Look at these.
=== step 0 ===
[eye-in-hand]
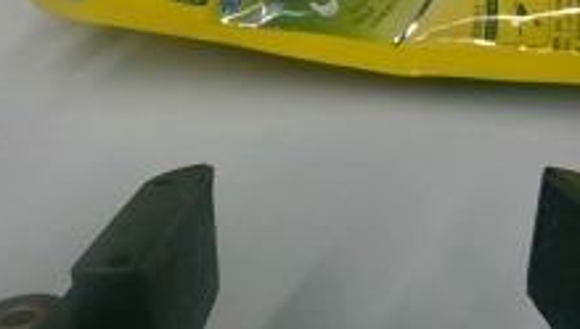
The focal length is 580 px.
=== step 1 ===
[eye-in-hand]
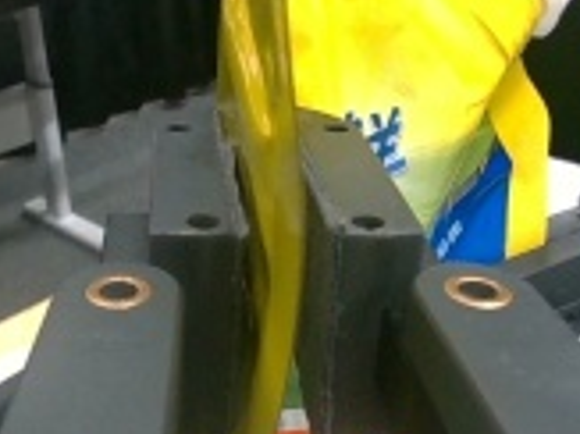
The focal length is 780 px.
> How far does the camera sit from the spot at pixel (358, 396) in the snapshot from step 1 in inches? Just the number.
3.4
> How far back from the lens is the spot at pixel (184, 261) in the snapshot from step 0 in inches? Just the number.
3.3
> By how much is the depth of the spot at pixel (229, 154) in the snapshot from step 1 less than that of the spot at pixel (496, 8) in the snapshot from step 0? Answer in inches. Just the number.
2.2
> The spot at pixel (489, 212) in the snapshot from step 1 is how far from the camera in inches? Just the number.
7.2
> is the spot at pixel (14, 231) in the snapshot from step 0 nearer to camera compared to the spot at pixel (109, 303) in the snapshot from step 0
No.
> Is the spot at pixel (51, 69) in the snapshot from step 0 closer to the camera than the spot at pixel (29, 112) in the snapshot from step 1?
Yes.
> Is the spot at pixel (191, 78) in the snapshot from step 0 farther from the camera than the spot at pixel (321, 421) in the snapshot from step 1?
Yes.
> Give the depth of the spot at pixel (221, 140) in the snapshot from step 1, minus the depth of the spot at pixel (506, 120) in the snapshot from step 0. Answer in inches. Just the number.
-2.1
